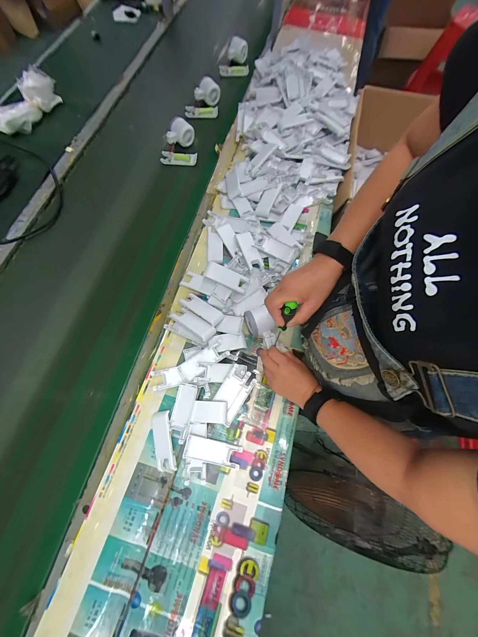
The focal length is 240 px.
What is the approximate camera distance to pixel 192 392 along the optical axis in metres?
0.47

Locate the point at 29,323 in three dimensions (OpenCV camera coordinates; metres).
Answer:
(-0.546, 0.013, 0.616)

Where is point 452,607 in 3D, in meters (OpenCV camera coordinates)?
(0.860, 1.166, 0.954)

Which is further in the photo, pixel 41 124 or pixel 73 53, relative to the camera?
pixel 73 53

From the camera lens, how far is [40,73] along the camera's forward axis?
0.68 metres

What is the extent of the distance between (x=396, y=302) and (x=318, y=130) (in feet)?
2.43

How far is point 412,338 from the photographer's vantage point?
183 mm

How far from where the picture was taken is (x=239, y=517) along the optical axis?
0.42m

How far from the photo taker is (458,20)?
1598mm

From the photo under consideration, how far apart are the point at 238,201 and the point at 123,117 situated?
19.36 inches

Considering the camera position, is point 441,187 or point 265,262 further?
point 265,262

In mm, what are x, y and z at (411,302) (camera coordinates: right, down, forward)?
(135, -13, 186)

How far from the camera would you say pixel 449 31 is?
159.8cm

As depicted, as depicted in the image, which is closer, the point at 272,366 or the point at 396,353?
the point at 396,353

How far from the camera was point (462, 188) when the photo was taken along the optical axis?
0.17m

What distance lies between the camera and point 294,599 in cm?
93.2

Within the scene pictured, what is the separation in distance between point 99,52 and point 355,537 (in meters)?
1.91

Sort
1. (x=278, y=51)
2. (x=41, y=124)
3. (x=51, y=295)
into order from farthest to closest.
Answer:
1. (x=278, y=51)
2. (x=41, y=124)
3. (x=51, y=295)

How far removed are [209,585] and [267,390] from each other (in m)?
0.33

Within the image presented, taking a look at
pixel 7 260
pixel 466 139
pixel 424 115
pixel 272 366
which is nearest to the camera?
pixel 466 139

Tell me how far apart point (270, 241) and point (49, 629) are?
787mm

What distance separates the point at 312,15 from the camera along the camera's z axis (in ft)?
3.41

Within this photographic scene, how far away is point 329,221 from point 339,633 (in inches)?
59.02
